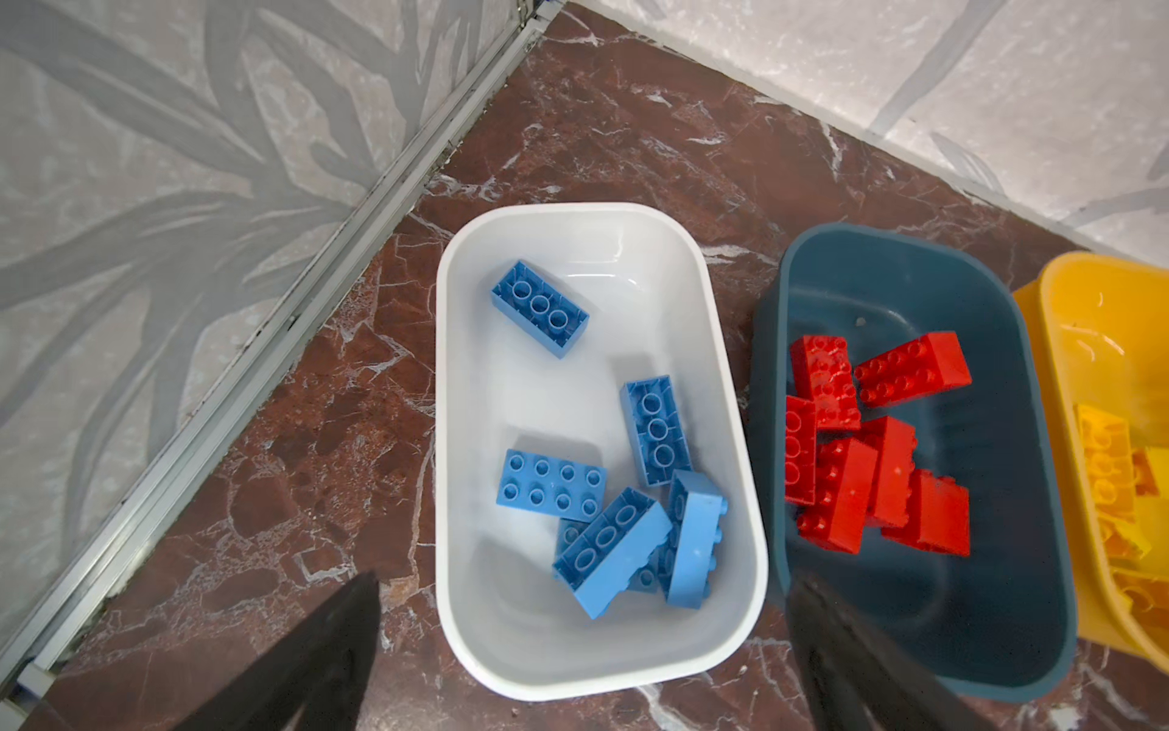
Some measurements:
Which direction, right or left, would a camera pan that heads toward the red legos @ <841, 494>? right
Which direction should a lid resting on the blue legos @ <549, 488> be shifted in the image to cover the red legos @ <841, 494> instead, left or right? right
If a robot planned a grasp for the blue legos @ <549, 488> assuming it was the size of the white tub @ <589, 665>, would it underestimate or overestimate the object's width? overestimate
